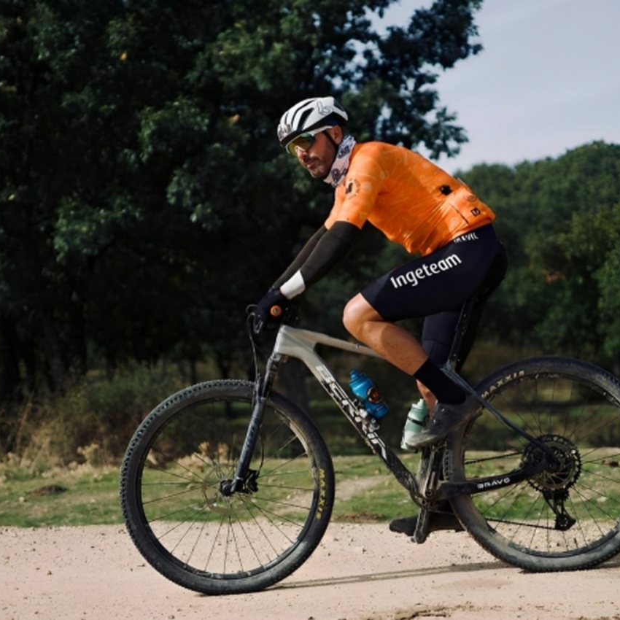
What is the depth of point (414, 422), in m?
5.340
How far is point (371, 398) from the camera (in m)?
5.328
